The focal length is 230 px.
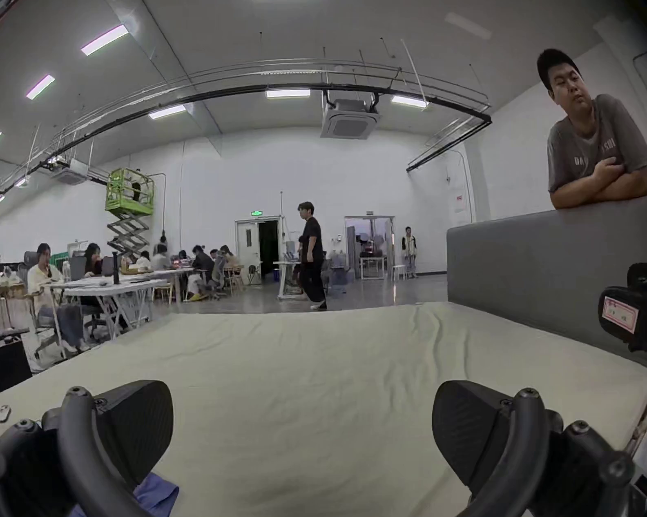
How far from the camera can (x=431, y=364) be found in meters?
0.627

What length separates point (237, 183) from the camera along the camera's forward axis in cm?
682.3

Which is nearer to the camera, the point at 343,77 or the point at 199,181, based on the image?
the point at 343,77

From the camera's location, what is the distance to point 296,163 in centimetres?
706.8

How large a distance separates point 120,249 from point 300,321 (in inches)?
275.27

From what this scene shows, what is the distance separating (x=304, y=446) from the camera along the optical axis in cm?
33.5

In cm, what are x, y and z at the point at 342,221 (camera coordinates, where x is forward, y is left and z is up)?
(726.9, -61.8, 115.8)

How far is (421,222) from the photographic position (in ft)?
24.792

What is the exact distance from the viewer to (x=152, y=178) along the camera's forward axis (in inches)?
249.71

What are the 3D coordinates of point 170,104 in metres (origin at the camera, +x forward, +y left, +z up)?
(2.908, 2.606, 2.787)

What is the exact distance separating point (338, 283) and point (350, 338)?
17.824 feet

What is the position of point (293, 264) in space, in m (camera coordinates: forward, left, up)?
(4.503, 0.576, -0.118)

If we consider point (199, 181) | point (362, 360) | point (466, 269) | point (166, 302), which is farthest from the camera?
point (199, 181)

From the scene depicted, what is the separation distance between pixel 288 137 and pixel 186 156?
356.2 centimetres

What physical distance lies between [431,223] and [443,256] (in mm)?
1241

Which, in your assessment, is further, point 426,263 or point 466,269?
point 426,263

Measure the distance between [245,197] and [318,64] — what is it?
4.437 m

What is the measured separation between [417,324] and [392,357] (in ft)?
1.275

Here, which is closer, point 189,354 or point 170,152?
point 189,354

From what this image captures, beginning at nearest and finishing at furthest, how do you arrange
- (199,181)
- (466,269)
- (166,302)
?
(466,269), (166,302), (199,181)

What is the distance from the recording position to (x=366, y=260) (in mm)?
7424

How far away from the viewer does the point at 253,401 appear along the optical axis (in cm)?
47.8

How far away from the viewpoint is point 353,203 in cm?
730.5
